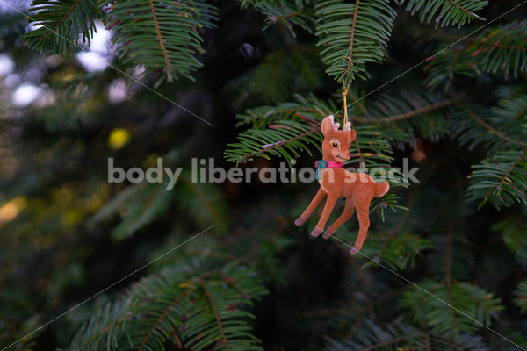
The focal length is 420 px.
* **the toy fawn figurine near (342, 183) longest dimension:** 8 cm
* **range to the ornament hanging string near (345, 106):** 25 cm
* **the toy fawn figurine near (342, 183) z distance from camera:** 24 cm
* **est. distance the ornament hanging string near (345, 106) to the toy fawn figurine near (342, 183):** 5 cm
